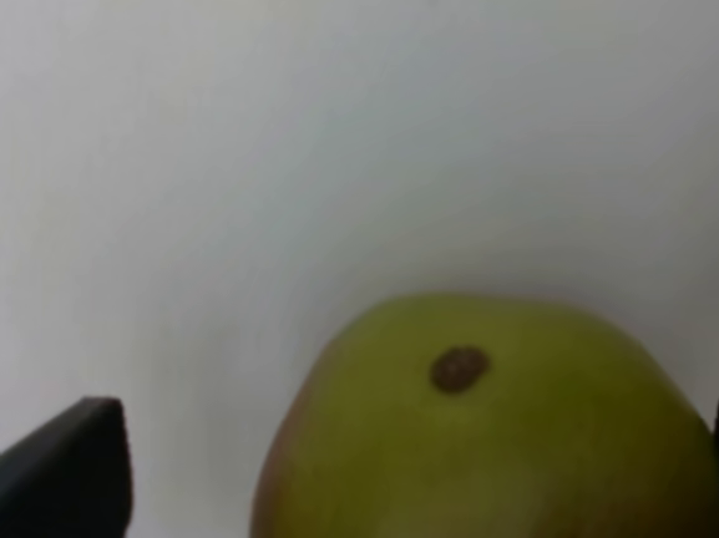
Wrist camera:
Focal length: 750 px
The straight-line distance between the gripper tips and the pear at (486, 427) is 2.7 centimetres.
